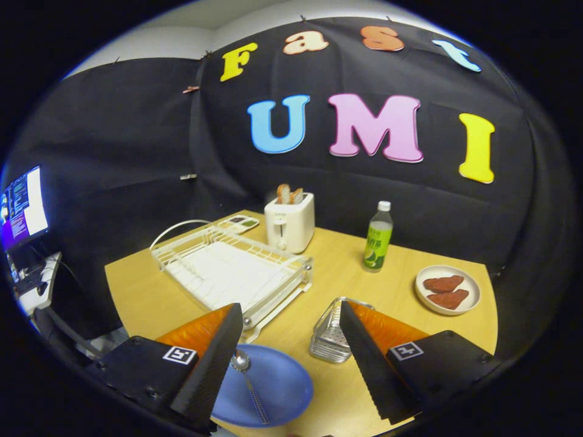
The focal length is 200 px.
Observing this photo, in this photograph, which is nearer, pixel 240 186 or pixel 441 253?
pixel 441 253

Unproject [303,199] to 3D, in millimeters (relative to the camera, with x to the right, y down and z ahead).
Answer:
(39, -70, 651)

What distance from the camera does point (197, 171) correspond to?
3.581 ft

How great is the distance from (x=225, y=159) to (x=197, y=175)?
0.816 ft

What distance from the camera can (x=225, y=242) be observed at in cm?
68.5

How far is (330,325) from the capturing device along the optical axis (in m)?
0.31

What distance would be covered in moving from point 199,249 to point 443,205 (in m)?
0.90

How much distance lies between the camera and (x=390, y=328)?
8.9 cm

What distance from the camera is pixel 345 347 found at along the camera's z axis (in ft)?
0.71

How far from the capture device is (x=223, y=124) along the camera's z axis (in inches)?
36.02

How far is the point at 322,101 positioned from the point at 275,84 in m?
0.27

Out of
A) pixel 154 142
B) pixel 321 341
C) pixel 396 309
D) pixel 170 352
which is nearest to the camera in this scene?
pixel 170 352

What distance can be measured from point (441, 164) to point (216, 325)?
0.78 metres

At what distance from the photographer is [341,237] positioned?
72.6 cm

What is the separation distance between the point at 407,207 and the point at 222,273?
674 millimetres

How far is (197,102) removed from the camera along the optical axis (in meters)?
0.93

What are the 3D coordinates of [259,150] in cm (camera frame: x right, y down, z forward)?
(-15.1, -36.2, 86.9)

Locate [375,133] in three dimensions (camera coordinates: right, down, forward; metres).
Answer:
(0.297, -0.352, 0.608)

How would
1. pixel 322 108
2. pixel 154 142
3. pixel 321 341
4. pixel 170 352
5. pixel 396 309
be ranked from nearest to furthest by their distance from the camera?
pixel 170 352
pixel 321 341
pixel 396 309
pixel 322 108
pixel 154 142

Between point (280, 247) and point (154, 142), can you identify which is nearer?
point (280, 247)

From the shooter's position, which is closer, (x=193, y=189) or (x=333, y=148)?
(x=333, y=148)

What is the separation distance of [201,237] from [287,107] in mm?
710

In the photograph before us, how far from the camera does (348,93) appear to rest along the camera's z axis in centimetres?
58.8
